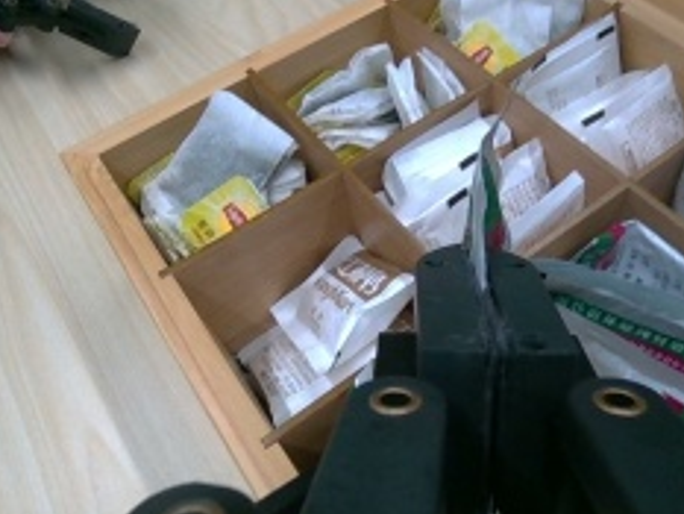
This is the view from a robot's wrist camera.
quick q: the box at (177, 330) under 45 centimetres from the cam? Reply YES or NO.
YES
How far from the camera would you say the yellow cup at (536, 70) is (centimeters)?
not in the image
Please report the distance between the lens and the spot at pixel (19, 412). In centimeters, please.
28.2 centimetres
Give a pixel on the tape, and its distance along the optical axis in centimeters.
not found
